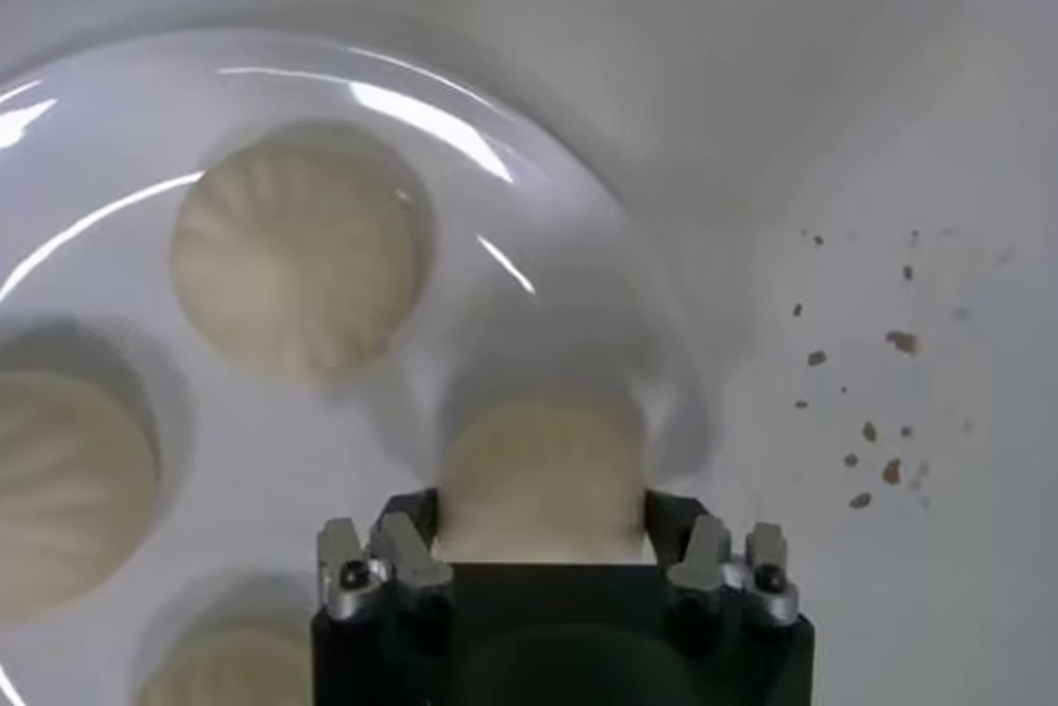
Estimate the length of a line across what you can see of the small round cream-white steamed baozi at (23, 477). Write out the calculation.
Actual size: about 7.4 cm
Opposite edges: (23, 373), (23, 616)
Size in the image = 616 - 373 = 243 px
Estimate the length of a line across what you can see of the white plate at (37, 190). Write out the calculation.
Actual size: about 19.4 cm
Opposite edges: (98, 51), (311, 573)
Size in the image = sqrt((311 - 98)^2 + (573 - 51)^2) = 564 px
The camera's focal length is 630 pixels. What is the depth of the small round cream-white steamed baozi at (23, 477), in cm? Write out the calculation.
Distance = focal length * actual size / size in the image = 630 * 7.4 / 243 = 19.2 cm
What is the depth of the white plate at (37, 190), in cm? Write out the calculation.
Distance = focal length * actual size / size in the image = 630 * 19.4 / 564 = 21.7 cm
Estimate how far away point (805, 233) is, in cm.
26.6
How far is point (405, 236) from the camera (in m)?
0.223
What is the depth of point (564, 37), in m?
0.251
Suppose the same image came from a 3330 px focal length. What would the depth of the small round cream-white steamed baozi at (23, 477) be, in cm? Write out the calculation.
Distance = focal length * actual size / size in the image = 3330 * 7.4 / 243 = 101.4 cm
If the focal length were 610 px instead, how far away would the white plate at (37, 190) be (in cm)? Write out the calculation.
Distance = focal length * actual size / size in the image = 610 * 19.4 / 564 = 21.0 cm
